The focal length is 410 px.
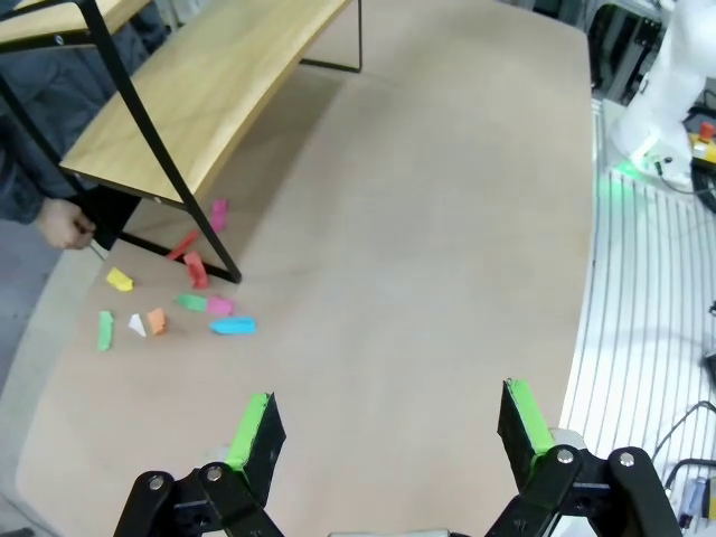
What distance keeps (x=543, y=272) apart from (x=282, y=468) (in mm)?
372

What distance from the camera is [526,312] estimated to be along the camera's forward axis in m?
0.442

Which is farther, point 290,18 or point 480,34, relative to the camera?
point 480,34

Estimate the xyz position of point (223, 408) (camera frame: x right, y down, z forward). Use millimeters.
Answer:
(-148, 142, 401)

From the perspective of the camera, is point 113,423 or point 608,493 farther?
point 113,423

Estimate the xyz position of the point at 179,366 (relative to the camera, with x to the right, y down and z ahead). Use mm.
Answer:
(-206, 102, 419)

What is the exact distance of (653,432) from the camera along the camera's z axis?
49.8 cm

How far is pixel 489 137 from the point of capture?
553 mm

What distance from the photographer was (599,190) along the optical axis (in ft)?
2.270

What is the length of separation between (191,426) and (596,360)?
576mm

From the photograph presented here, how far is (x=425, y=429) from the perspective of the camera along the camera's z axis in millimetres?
393

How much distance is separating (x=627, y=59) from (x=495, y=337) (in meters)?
1.931

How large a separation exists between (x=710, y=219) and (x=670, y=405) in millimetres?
466

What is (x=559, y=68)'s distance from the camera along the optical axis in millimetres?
637

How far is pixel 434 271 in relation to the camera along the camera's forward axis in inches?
18.31

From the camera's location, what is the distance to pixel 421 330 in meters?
0.436

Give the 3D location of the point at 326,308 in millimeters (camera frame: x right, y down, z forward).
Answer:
(-40, 36, 448)

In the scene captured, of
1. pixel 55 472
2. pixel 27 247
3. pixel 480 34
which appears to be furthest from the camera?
pixel 27 247

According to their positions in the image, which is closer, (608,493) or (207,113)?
(608,493)

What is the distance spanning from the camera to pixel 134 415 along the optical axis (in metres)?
0.394

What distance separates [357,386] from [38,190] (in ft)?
1.955

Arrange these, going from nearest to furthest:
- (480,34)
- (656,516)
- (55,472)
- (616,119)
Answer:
(656,516), (55,472), (480,34), (616,119)

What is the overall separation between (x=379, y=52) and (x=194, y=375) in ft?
1.944
